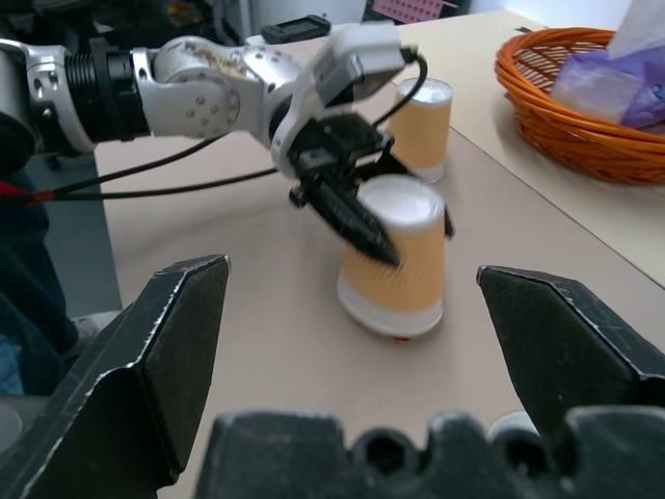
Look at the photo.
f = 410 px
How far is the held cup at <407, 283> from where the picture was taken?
25.7 cm.
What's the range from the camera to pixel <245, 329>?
29.1 cm.
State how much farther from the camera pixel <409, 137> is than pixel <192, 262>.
29.5 cm.
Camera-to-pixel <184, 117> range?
29.5 cm.
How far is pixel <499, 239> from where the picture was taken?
36.2 cm.
